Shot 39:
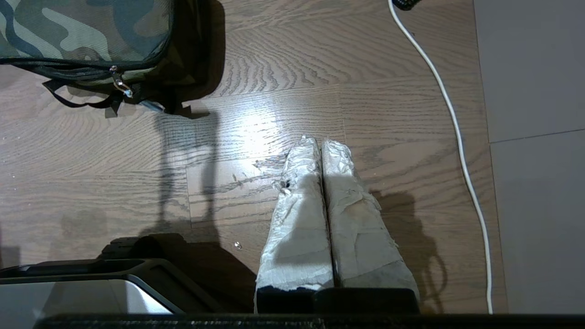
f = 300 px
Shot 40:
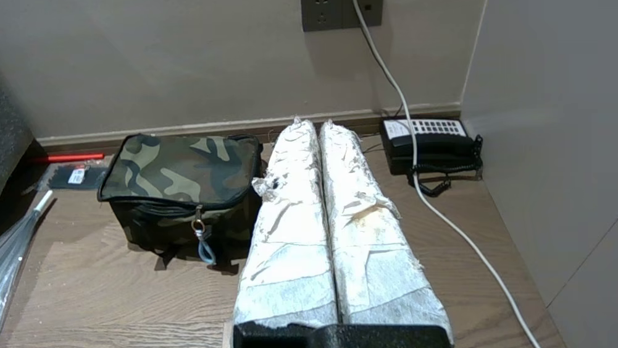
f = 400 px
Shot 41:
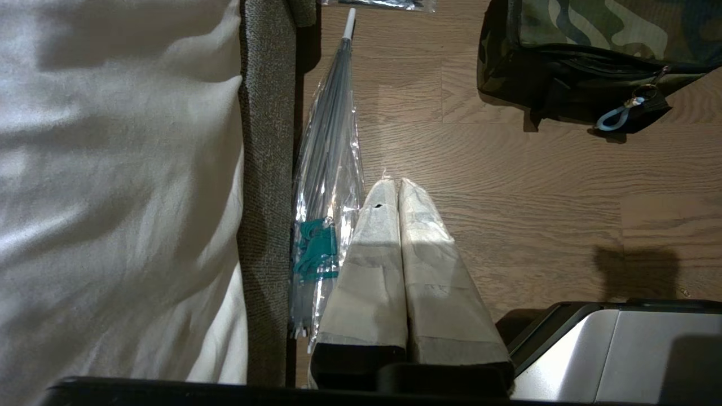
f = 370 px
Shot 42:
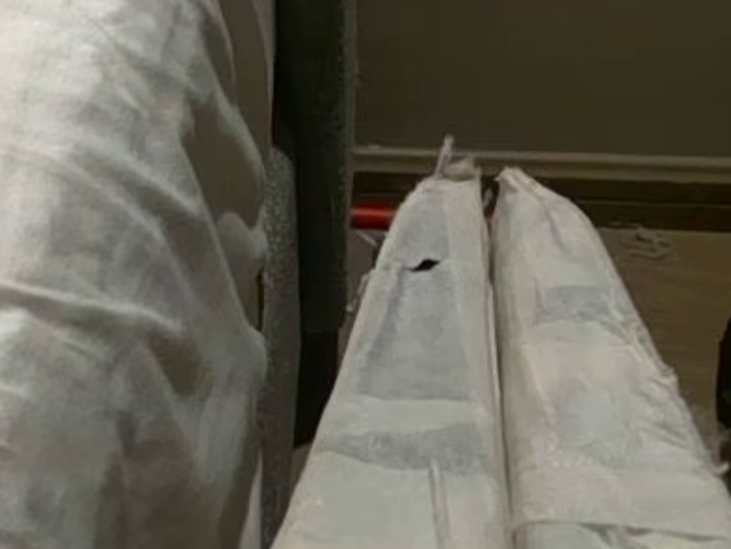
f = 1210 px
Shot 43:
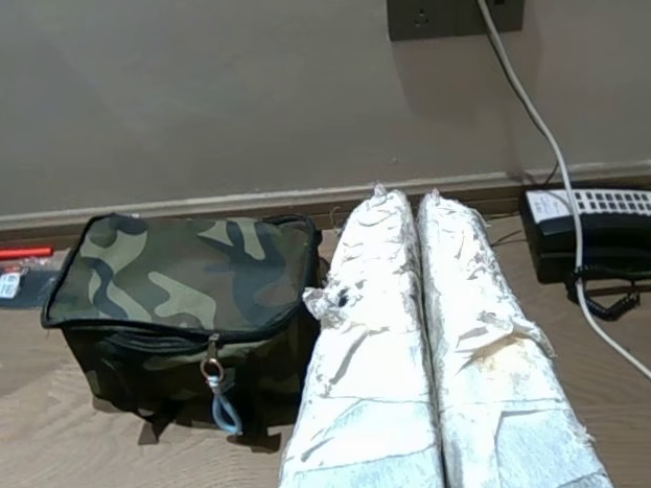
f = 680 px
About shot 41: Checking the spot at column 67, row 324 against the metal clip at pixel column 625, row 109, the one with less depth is the spot at column 67, row 324.
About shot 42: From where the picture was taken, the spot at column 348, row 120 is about 0.740 metres away.
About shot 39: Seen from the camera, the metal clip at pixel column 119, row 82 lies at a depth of 0.463 metres.
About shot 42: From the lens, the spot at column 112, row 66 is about 0.337 metres away.
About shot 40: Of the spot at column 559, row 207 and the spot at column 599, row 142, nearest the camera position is the spot at column 599, row 142.
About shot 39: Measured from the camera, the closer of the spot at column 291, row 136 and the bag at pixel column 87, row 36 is the bag at pixel column 87, row 36.
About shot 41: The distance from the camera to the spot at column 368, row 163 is 0.670 metres.
